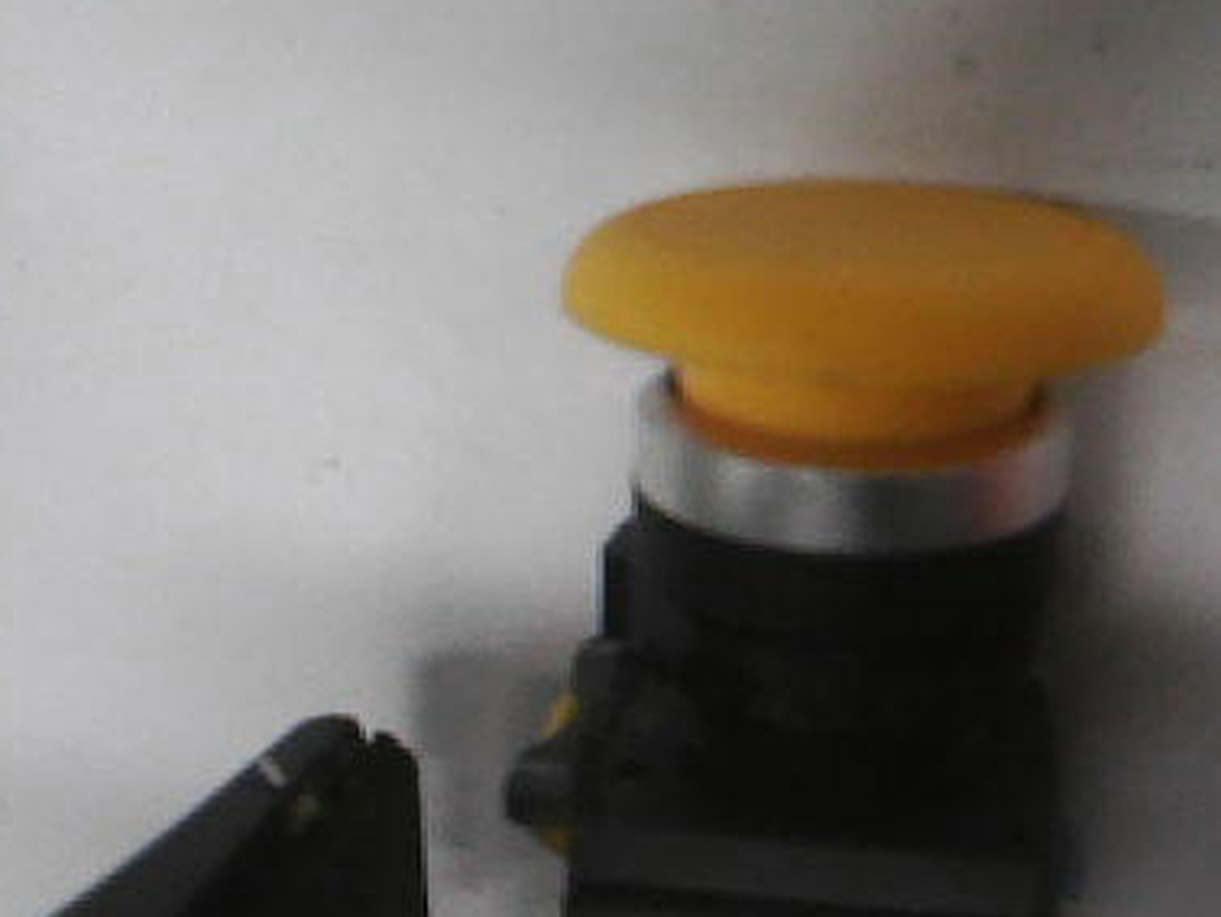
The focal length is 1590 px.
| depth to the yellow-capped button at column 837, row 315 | 9 centimeters |
